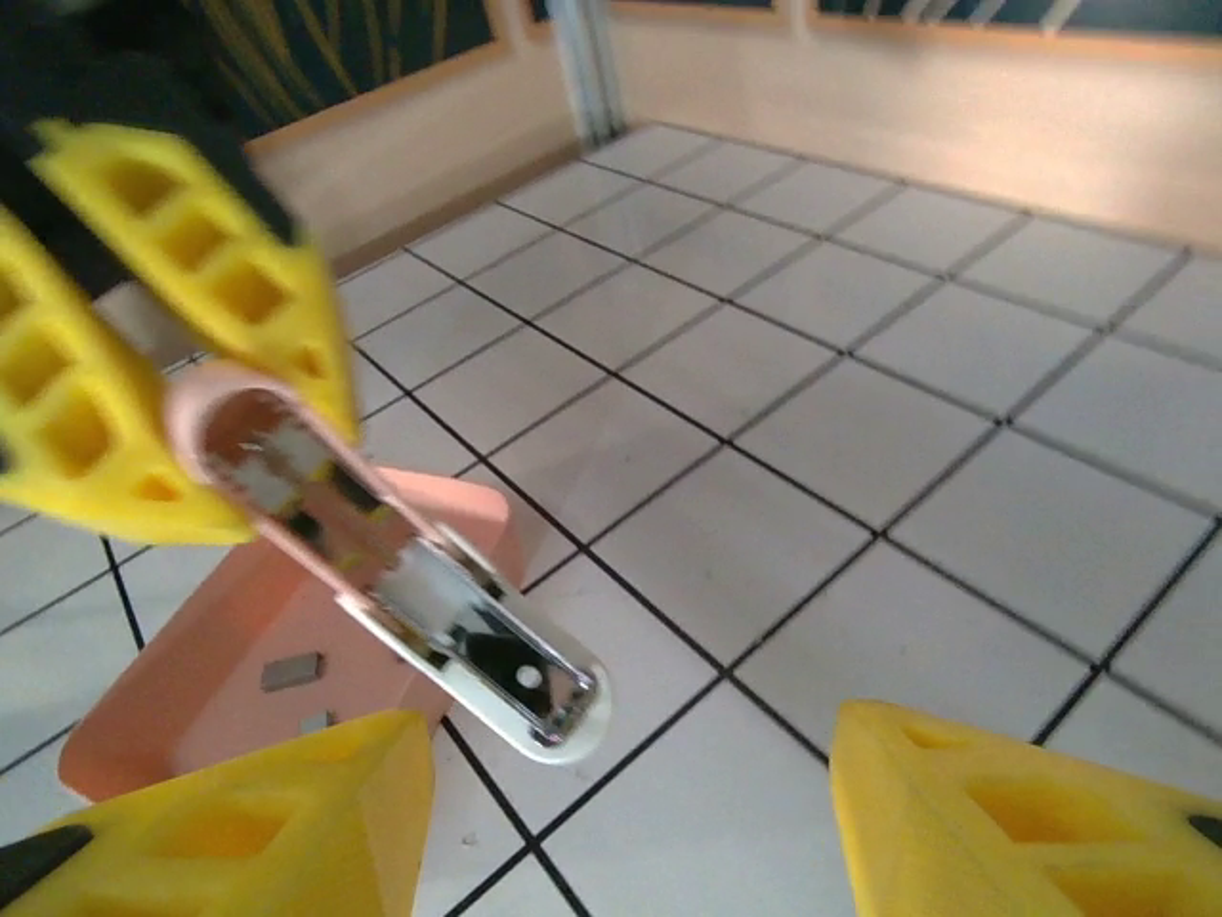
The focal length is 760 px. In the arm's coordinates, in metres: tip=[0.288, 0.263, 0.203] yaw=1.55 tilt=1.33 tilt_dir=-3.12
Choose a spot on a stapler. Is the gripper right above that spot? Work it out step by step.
Stapler: at (457, 631)
Going straight down, the gripper lands: below the picture
Gap right in the picture ≈ -0.044 m
Gap up in the picture ≈ 0.054 m
Picture right, in the arm's axes = (cos(yaw), sin(yaw)) = (cos(1.55), sin(1.55)) = (0.021, 1.000)
Picture up, in the arm's axes = (-sin(yaw), cos(yaw)) = (-1.000, 0.021)
Move = gap right × picture right + gap up × picture up = -0.044 × (0.021, 1.000) + 0.054 × (-1.000, 0.021) = (-0.055, -0.043) m
Goal = tip + move = (0.288, 0.263) + (-0.055, -0.043) = (0.233, 0.220) m
Length of the move = √((-0.055)² + (-0.043)²) = 0.070 m
Lined up (within 0.02 m)? 0.070 ≥ 0.02, so no
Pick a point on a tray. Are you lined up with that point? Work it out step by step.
Tray: at (172, 717)
Going straight down, the gripper lands: below the picture
Gap right in the picture ≈ -0.235 m
Gap up in the picture ≈ 0.132 m
Picture right, in the arm's axes = (cos(yaw), sin(yaw)) = (cos(1.55), sin(1.55)) = (0.021, 1.000)
Picture up, in the arm's axes = (-sin(yaw), cos(yaw)) = (-1.000, 0.021)
Move = gap right × picture right + gap up × picture up = -0.235 × (0.021, 1.000) + 0.132 × (-1.000, 0.021) = (-0.137, -0.232) m
Goal = tip + move = (0.288, 0.263) + (-0.137, -0.232) = (0.151, 0.031) m
Length of the move = √((-0.137)² + (-0.232)²) = 0.269 m
Lined up (within 0.02 m)? 0.269 ≥ 0.02, so no
